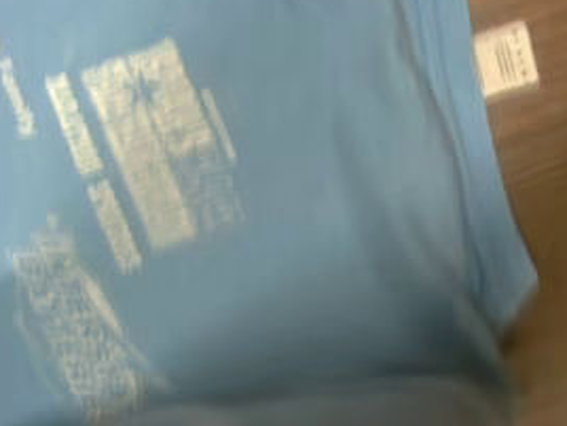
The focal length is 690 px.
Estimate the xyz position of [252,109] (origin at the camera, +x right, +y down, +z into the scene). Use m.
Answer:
(-0.014, -0.047, 0.321)

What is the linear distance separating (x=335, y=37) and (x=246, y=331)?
143mm

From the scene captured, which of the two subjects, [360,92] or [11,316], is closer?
[360,92]

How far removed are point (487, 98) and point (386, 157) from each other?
0.051 metres

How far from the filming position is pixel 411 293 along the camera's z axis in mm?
312

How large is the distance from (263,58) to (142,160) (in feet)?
0.247

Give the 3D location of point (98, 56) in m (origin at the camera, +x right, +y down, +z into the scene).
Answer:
(-0.087, -0.074, 0.335)

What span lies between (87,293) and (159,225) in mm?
53

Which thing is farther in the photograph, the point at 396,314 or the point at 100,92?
the point at 100,92

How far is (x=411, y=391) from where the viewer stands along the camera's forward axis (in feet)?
1.013

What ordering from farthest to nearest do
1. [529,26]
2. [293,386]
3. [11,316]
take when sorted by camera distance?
[11,316] > [293,386] > [529,26]

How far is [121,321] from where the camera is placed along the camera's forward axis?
1.131 feet

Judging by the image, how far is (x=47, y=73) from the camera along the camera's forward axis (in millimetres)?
341

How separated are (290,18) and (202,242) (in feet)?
0.365

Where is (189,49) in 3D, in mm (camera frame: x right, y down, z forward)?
(-43, -75, 325)

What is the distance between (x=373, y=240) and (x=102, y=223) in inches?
5.24

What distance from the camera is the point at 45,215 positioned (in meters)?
0.348

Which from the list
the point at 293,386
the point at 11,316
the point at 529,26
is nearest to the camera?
the point at 529,26

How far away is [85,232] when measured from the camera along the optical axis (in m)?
0.344

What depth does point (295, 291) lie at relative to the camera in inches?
12.76

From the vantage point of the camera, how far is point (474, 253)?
0.305m

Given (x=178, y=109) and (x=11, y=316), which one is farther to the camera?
(x=11, y=316)

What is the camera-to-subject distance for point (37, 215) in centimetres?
34.9
